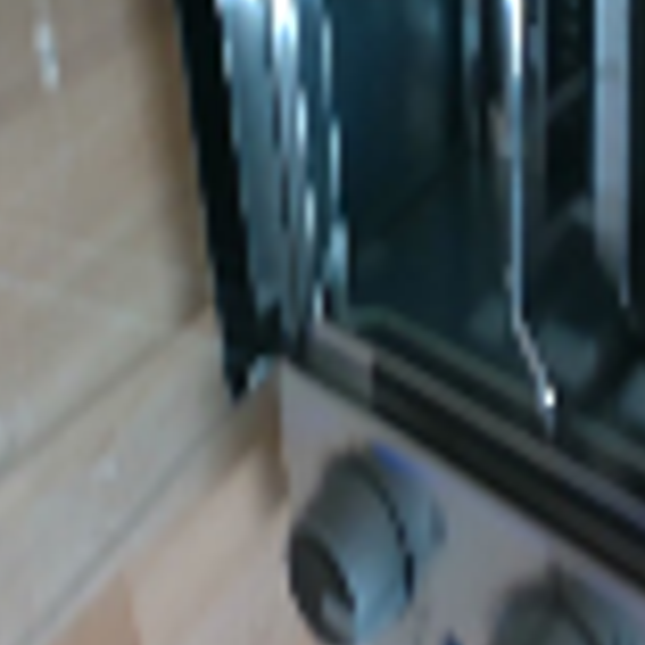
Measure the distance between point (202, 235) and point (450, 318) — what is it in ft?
0.245

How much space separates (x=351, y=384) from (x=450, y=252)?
1.86 inches

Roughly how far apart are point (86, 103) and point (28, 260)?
0.110ft

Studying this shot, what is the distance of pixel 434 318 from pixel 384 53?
0.216 feet

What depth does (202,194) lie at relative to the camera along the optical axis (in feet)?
0.905

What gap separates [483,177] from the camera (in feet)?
1.124

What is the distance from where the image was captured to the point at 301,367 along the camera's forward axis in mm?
305

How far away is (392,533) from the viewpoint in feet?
0.946

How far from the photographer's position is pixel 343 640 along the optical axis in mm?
289

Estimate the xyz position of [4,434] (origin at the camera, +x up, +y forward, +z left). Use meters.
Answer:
(-0.022, 0.263, 0.082)

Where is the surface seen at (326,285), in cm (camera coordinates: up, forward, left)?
(0.8, 30.4, -0.1)

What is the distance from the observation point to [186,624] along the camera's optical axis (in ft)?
1.106

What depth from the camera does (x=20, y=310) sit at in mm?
261

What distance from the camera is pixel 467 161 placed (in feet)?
1.151

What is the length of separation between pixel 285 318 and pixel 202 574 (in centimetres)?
7.9

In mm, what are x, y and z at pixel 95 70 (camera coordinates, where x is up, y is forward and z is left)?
(48, 263, 58)

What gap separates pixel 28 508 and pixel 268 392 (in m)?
0.095

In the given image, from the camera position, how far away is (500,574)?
0.269 meters
